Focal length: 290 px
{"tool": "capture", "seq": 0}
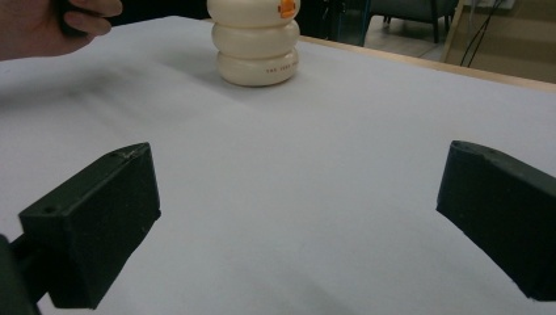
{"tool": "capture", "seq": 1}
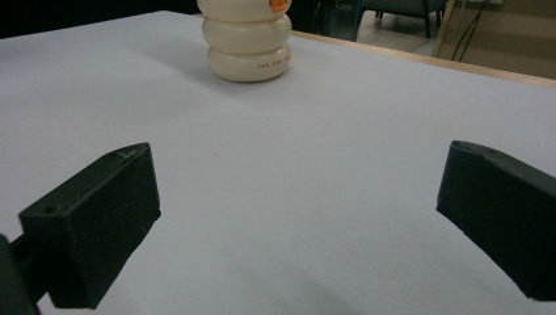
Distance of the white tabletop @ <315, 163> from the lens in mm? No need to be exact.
~215 millimetres.
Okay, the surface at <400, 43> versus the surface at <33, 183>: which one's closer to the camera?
The surface at <33, 183>.
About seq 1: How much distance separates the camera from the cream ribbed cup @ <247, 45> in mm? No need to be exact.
~302 millimetres.
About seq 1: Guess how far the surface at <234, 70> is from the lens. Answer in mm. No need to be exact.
~319 millimetres.
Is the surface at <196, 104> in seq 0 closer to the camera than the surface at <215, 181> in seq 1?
No.
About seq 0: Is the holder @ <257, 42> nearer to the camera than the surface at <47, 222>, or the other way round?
The surface at <47, 222>.
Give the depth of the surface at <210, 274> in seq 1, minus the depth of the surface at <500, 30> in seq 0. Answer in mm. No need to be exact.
-1021 millimetres.
